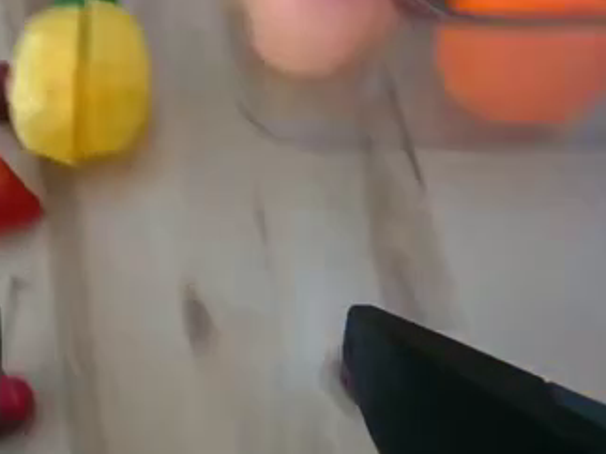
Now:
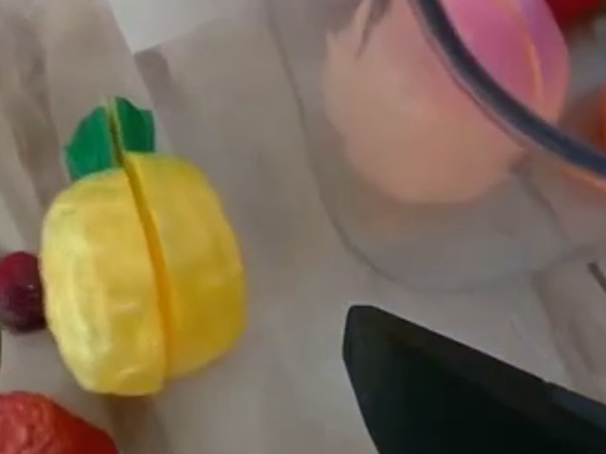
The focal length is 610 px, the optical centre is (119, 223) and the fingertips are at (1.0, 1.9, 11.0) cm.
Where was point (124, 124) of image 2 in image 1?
out of view
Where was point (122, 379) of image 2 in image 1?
[46, 137]
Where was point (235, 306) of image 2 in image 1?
[136, 105]
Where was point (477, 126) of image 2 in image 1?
[323, 8]
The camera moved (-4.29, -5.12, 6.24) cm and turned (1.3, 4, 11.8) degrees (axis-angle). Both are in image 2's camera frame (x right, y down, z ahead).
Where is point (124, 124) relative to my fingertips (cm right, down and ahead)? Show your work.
In image 1: out of view, so can't triangulate
Depth ~ 15.8 cm
Right of the camera = (x - centre x) * depth / focal length = (124 - 119) * 15.8 / 610 = 0.1 cm
Down from the camera = (y - centre y) * depth / focal length = (124 - 223) * 15.8 / 610 = -2.6 cm
Offset = (right, down, depth) - fingertips = (0.1, -2.6, 15.8) - (1.0, 1.9, 11.0) = (-0.9, -4.5, 4.8) cm
Between the fingers? no
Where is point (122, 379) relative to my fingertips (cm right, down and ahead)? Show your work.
In image 1: (46, 137)
Lens distortion: small
With the camera's turn undone = (46, 137) rotated by (-1.3, -4, -11.8) degrees = (-12, 171)
Shift in y = 171 - 379 = -208 px
Pixels from centre = 171 - 223 = -52 px
Depth = (focal length * move down - pixels from centre * move ahead) / shift = (610 * (-5.12) - (-52) * 6.24) / (-208) = (-3123.2 - (-324.48)) / (-208) = -2798.72 / (-208) = 13.5 cm
Right of the camera = (x - centre x) * depth / focal length = (122 - 119) * 13.5 / 610 = 0.1 cm
Down from the camera = (y - centre y) * depth / focal length = (379 - 223) * 13.5 / 610 = 3.5 cm
Offset = (right, down, depth) - fingertips = (0.1, 3.5, 13.5) - (1.0, 1.9, 11.0) = (-0.9, 1.6, 2.5) cm
Between the fingers? no
